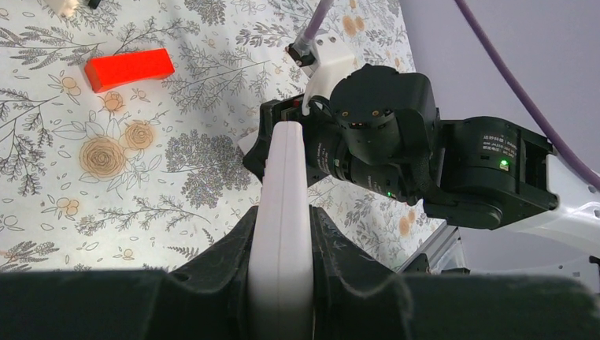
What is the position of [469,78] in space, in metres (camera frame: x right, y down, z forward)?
(0.386, -0.208, 0.771)

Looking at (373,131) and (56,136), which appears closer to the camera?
(373,131)

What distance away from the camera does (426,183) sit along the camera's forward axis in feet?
0.848

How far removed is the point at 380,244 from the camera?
2.049ft

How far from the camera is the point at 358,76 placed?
0.825ft

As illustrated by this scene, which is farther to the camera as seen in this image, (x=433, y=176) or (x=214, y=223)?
(x=214, y=223)

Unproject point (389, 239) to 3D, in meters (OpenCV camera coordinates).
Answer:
(0.170, 0.132, 0.647)

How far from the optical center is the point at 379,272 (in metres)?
0.082

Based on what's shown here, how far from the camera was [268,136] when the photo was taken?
1.126 feet

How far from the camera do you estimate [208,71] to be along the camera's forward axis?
0.404 m

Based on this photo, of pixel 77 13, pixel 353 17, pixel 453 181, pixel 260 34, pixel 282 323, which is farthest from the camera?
pixel 353 17

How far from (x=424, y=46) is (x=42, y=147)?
2.610 feet

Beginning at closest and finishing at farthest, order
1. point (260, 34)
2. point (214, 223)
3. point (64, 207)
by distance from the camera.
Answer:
1. point (64, 207)
2. point (214, 223)
3. point (260, 34)

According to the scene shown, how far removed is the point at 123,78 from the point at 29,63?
0.235 feet

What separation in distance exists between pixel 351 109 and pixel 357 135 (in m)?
0.019

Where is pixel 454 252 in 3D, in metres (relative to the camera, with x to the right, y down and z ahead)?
(0.390, 0.208, 0.854)

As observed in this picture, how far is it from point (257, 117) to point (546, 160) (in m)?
0.318

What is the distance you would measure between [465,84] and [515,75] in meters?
0.098

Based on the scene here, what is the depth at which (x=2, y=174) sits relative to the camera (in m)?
0.259

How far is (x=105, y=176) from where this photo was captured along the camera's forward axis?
1.020ft

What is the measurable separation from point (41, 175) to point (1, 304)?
1.014 feet

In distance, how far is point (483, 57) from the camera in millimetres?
742

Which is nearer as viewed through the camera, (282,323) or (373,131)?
(282,323)
